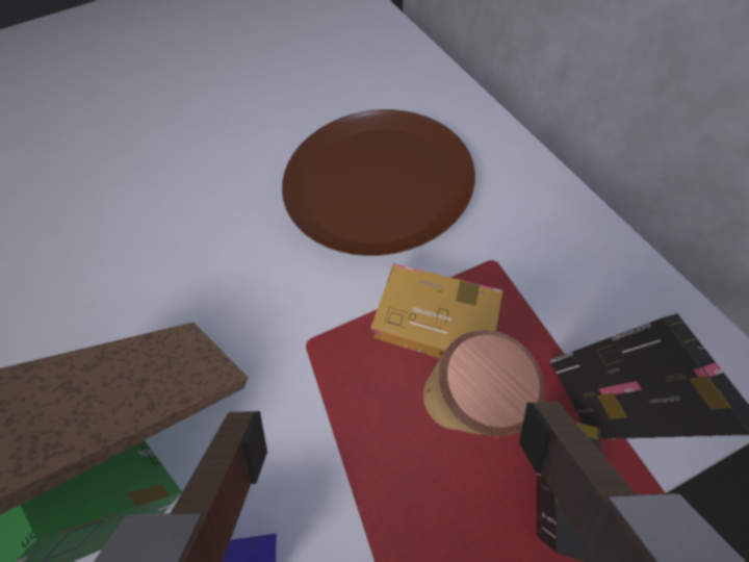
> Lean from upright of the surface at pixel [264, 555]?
0 degrees
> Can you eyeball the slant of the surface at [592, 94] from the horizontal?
90 degrees
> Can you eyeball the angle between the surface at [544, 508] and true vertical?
0 degrees
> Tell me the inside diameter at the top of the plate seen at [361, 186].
9.5 in
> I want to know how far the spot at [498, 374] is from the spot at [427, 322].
4.5 in
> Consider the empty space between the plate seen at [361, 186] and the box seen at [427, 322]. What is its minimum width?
0.9 in
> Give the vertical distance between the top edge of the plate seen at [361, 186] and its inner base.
0.5 in
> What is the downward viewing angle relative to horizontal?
64 degrees
